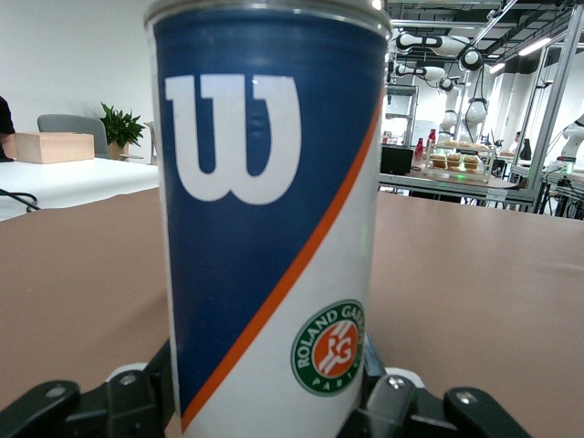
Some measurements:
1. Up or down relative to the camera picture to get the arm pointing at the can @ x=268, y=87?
up
